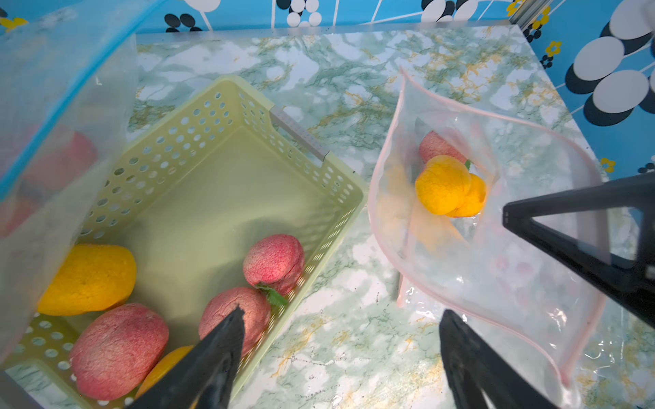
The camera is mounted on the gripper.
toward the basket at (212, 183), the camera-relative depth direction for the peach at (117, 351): farther
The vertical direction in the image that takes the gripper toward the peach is down.
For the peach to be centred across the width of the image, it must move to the right.
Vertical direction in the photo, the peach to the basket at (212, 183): up.
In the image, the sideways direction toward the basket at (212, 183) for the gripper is left.
